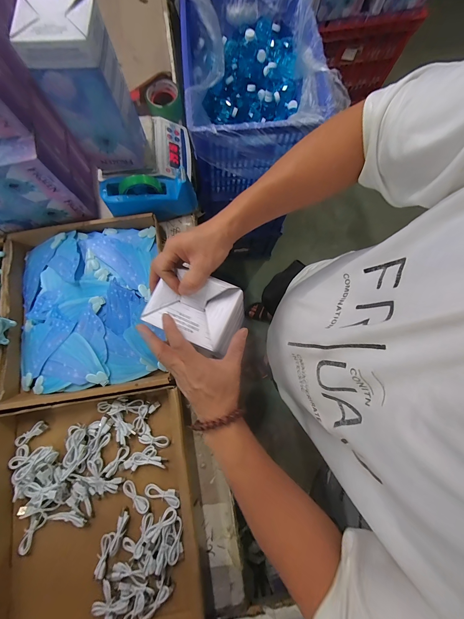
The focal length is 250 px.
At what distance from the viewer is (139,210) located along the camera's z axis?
576mm

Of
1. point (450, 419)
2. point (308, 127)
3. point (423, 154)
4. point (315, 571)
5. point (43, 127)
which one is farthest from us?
point (308, 127)

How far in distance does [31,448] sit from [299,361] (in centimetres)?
57.7

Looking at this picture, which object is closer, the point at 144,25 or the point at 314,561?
the point at 314,561

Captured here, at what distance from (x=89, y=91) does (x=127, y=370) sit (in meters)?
0.51

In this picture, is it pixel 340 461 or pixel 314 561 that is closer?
pixel 314 561

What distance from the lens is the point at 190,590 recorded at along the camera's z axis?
48.3cm

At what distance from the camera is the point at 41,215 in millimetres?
571

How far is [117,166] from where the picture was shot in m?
0.56

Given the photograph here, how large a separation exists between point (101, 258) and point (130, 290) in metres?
0.10

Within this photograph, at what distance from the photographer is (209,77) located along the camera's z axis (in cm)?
70.7

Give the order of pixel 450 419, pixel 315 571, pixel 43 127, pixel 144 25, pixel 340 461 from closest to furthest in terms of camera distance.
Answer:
pixel 450 419 → pixel 315 571 → pixel 340 461 → pixel 43 127 → pixel 144 25

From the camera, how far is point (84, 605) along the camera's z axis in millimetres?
495

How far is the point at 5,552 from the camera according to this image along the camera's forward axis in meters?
0.48

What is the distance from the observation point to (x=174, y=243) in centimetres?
30.1

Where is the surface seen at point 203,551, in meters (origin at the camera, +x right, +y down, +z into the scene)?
(-0.055, 0.452, 0.498)

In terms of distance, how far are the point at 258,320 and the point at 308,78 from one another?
3.175 ft

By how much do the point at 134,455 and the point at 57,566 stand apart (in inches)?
10.51

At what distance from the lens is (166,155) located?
0.61 metres

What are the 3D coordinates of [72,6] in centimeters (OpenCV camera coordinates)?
(-22.6, -42.9, 33.0)

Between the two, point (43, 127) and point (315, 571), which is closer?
point (315, 571)

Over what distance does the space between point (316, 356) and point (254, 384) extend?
1.02 metres

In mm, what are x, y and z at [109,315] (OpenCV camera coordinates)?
(-259, 11, 524)
